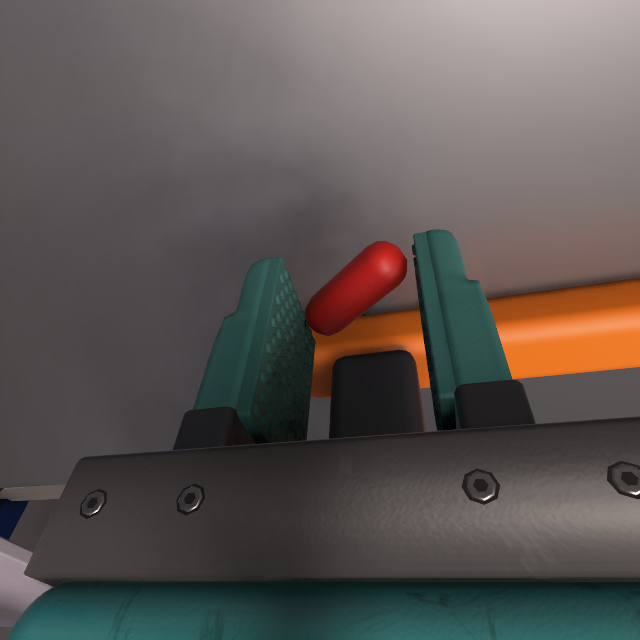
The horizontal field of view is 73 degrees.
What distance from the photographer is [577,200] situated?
0.199 meters

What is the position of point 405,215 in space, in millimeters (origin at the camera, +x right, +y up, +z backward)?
(42, 51, -210)

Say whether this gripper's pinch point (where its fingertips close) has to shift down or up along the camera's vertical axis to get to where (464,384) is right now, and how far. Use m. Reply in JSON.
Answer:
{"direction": "down", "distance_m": 0.019}

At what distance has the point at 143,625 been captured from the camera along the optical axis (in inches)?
2.20

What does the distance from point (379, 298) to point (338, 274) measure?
13 mm

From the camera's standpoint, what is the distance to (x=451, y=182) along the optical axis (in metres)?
0.196

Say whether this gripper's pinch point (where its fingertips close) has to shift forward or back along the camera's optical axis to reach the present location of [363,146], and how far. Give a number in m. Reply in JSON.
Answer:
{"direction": "forward", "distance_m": 0.056}

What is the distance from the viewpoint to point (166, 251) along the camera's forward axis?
0.234 metres

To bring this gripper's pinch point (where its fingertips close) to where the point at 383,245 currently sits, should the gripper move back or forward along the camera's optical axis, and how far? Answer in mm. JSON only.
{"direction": "back", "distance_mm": 21}

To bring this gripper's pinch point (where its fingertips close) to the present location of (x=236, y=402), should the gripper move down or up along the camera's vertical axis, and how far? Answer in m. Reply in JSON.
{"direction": "down", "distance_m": 0.024}

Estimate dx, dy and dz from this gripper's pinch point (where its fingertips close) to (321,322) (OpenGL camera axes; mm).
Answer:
(-11, -8, 8)

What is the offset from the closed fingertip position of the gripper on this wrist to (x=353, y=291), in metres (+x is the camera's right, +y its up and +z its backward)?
(-0.003, 0.000, 0.017)

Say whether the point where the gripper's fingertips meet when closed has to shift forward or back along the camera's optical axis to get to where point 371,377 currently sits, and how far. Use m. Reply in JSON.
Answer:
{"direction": "forward", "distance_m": 0.085}

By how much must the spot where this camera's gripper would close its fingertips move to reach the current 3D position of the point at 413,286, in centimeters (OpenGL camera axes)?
(4.1, 1.1, -11.1)

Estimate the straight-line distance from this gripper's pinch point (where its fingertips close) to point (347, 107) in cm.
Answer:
9.1

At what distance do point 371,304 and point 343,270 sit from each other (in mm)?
12

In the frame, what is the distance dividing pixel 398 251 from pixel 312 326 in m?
0.033

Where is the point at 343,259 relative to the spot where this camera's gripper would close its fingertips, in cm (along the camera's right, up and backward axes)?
(0.1, 2.5, -10.0)

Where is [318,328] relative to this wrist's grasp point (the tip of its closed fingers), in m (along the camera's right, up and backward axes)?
(-0.012, -0.010, 0.006)

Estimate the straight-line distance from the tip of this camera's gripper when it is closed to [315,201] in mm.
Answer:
92
